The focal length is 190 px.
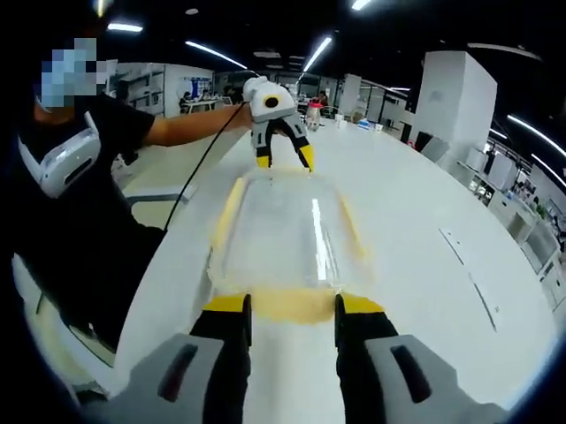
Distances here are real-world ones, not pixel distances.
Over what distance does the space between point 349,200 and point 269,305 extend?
334 millimetres

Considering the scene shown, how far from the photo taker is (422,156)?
3.490 feet

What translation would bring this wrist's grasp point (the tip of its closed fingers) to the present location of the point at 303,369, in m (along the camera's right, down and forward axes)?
(-0.001, 0.093, 0.007)

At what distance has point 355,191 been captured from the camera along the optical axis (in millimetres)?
446

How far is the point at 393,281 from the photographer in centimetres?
23.2

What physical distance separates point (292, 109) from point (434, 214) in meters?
0.453

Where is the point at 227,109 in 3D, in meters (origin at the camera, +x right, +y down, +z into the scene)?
(-0.155, -0.255, 0.372)

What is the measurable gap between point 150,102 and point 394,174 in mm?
4908

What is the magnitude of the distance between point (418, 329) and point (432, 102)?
349.8cm

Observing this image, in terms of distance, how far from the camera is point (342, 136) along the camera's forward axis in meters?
1.011

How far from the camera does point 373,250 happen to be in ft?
0.922

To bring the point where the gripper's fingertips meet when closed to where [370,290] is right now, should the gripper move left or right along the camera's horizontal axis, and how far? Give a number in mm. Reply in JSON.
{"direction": "right", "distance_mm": 92}

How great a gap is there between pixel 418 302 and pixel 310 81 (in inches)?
272.54

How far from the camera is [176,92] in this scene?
12.193 ft

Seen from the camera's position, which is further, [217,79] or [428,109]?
[217,79]

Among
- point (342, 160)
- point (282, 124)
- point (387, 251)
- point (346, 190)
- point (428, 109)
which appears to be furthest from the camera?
point (428, 109)

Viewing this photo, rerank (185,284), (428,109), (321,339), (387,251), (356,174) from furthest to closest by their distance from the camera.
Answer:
(428,109) > (356,174) > (387,251) > (185,284) > (321,339)

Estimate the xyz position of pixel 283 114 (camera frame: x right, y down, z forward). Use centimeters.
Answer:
(-1.7, -18.7, 30.6)

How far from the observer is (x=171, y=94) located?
354.4cm

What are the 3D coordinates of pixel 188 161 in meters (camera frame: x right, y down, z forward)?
(-1.490, -0.791, 2.299)

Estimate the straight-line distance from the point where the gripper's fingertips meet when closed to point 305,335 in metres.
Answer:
0.079

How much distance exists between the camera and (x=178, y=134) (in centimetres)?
37.8

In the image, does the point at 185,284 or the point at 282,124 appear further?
the point at 282,124

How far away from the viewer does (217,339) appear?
0.062 meters

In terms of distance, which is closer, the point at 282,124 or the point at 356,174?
the point at 282,124

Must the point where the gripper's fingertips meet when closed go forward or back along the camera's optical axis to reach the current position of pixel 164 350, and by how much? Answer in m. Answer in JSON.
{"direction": "back", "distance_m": 0.082}

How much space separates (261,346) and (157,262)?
18.1 cm
